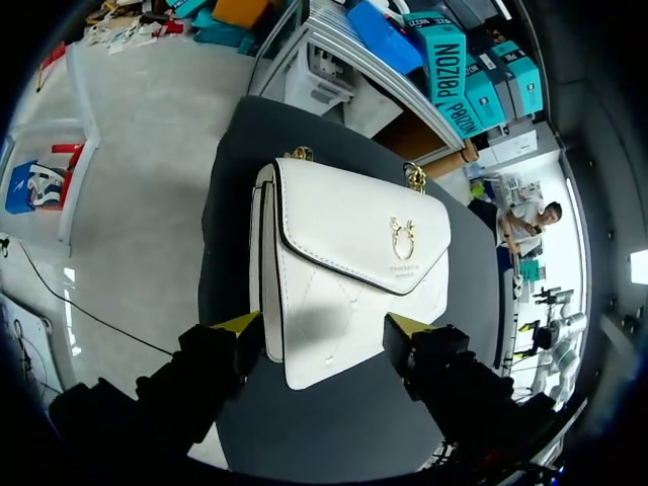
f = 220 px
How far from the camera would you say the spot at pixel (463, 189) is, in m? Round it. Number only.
3.35
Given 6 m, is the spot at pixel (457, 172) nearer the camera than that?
yes
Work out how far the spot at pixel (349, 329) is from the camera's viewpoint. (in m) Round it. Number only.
0.12
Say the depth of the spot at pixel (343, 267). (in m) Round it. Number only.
0.12
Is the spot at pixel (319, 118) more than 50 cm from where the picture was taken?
no
